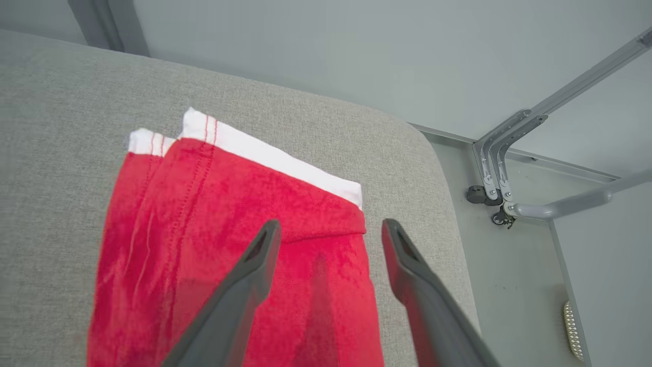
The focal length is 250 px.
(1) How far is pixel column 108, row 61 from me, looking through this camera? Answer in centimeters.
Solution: Looks like 20.5 centimeters.
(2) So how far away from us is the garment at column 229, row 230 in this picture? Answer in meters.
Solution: The garment at column 229, row 230 sits about 0.166 meters away.
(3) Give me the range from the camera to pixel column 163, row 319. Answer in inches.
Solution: Its depth is about 5.1 inches.
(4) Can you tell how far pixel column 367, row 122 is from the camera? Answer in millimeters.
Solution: Pixel column 367, row 122 sits about 298 millimeters away.
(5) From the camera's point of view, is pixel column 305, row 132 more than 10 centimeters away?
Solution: Yes.
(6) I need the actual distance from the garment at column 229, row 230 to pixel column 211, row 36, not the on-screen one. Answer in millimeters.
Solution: Roughly 489 millimeters.
